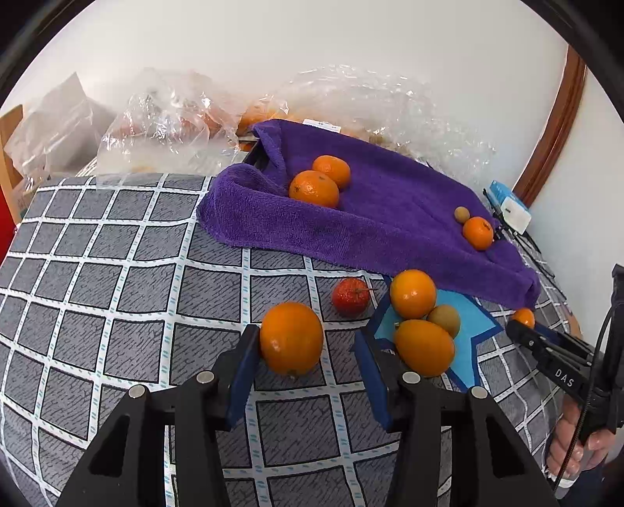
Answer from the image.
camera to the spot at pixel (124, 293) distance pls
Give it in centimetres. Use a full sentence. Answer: From where the picture was taken, the spot at pixel (124, 293) is about 11.3 centimetres away.
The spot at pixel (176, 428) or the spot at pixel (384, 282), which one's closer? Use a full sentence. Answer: In the comparison between the spot at pixel (384, 282) and the spot at pixel (176, 428), the closer to the camera is the spot at pixel (176, 428).
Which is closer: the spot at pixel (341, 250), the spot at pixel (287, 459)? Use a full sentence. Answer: Of the spot at pixel (341, 250) and the spot at pixel (287, 459), the lower depth value goes to the spot at pixel (287, 459).
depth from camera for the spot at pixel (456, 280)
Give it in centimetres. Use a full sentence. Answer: The spot at pixel (456, 280) appears at a camera distance of 17.7 centimetres.
